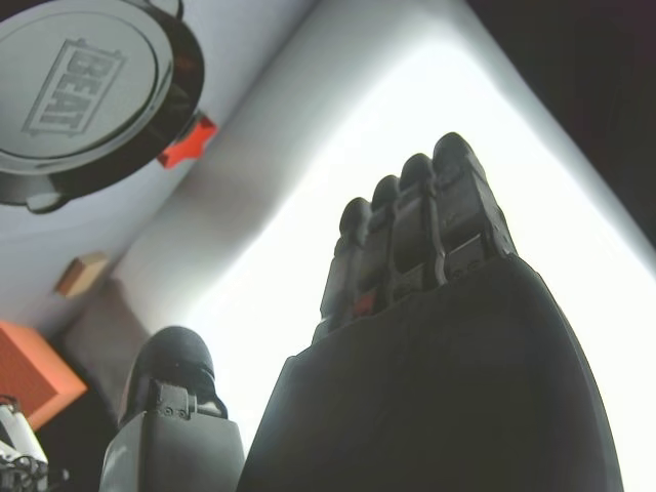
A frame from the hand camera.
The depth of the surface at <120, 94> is 22.9 centimeters.
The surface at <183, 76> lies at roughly 24.3 centimeters from the camera.
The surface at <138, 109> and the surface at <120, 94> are 2.4 centimeters apart.
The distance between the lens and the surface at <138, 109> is 25.2 centimeters.
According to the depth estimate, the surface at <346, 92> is 33.0 centimeters from the camera.
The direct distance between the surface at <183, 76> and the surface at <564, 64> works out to 35.4 centimeters.
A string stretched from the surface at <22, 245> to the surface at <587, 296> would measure 53.3 centimeters.
